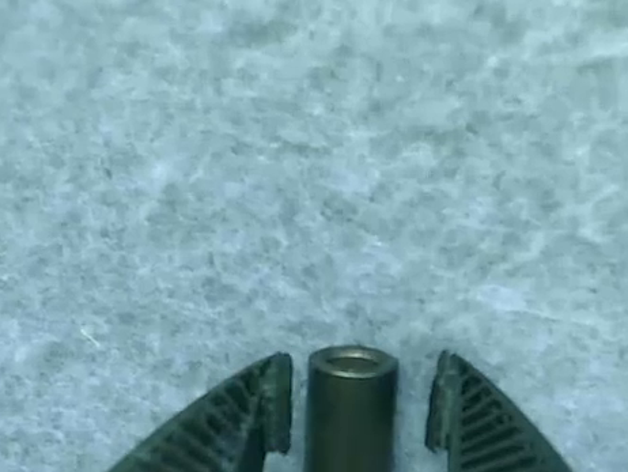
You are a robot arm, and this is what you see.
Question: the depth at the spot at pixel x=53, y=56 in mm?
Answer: 141 mm

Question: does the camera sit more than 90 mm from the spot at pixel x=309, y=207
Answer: Yes

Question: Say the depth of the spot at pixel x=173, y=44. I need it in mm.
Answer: 131 mm

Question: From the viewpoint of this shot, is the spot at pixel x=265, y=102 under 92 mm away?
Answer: No

